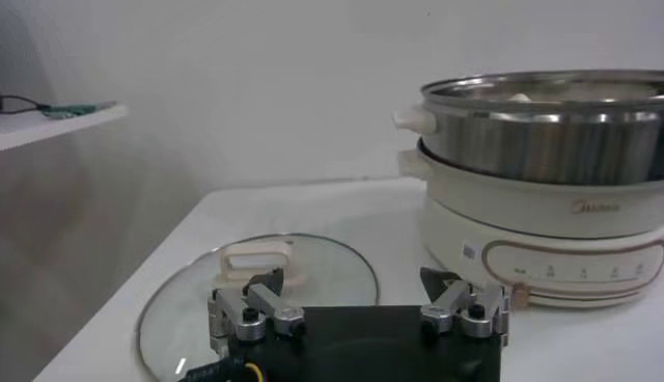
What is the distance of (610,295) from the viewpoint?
33.8 cm

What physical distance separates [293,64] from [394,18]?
212mm

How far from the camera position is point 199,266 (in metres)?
0.488

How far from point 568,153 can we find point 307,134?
1.696ft

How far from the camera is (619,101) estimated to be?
270 millimetres

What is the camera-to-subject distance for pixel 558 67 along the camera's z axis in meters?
0.660

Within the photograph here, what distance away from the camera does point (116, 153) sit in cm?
74.8

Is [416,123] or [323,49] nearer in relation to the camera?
[416,123]

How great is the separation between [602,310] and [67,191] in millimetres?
1007

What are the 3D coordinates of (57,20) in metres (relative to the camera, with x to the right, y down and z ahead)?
(-0.532, -0.333, 0.647)

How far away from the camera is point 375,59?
66.6cm

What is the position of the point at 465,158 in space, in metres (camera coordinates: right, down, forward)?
(0.135, -0.037, 0.353)

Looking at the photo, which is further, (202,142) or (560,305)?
(202,142)

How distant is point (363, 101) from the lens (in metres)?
0.698

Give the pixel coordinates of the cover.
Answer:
(311, 269)

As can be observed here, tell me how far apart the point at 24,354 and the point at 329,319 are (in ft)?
4.177

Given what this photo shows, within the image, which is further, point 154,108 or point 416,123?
point 154,108

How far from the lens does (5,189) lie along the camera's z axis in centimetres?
77.7
